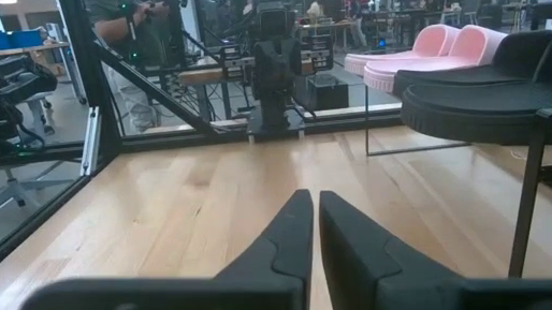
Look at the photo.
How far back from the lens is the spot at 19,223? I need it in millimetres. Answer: about 523 millimetres
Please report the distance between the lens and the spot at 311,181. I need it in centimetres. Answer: about 56.1 centimetres
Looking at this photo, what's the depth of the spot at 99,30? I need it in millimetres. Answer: about 745 millimetres
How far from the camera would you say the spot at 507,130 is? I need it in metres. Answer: about 0.223 metres
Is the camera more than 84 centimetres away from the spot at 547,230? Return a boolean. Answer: false
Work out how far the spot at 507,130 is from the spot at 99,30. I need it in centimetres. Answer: about 78.1 centimetres
